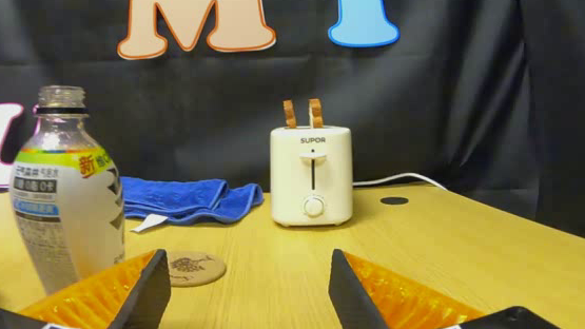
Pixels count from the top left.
Question: Estimate the real-world distance between pixel (447, 223) and pixel (85, 273). Report lengths in centimeters. A rough figure will do.
Answer: Pixel (85, 273) lies at a distance from pixel (447, 223) of about 53 cm.

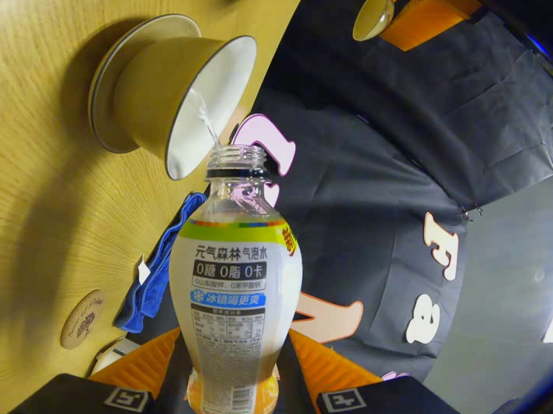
Question: Estimate the real-world distance between pixel (373, 238) and pixel (174, 339). Report lengths in centimeters. A rough figure will do.
Answer: Pixel (174, 339) lies at a distance from pixel (373, 238) of about 92 cm.

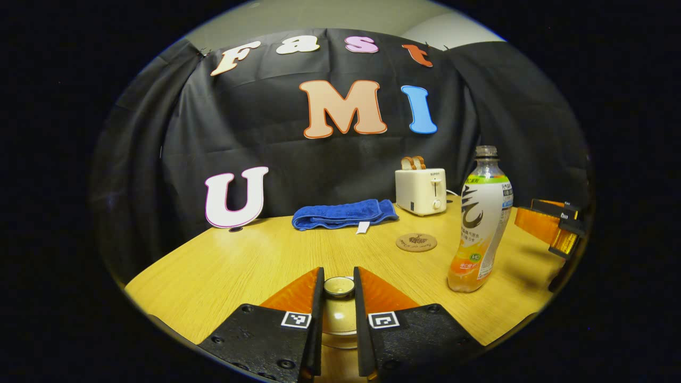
Question: Estimate the real-world distance between pixel (329, 267) and pixel (373, 300). Report lengths in centimeters. A rough figure will do.
Answer: Pixel (373, 300) lies at a distance from pixel (329, 267) of about 22 cm.

